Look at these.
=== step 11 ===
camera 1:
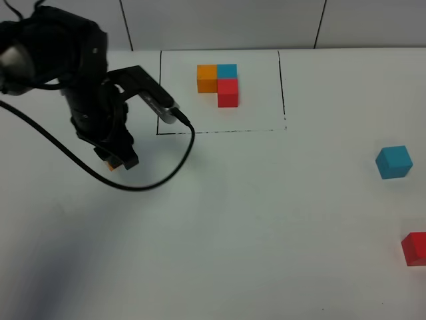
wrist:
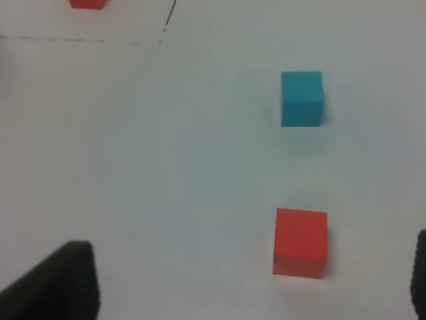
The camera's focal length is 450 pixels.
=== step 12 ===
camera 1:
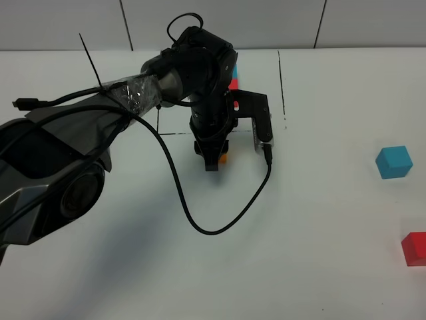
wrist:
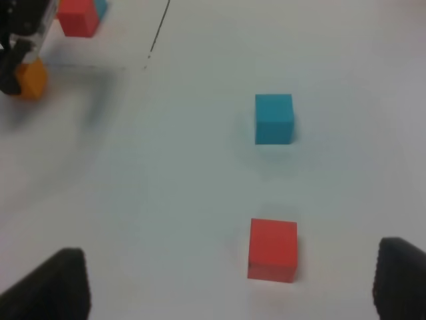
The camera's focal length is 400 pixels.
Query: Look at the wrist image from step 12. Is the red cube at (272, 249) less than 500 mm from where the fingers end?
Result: yes
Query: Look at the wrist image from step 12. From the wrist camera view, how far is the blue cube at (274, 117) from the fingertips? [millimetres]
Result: 320 mm, roughly.
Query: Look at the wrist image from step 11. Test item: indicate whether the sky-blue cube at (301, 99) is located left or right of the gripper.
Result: Looks like right.
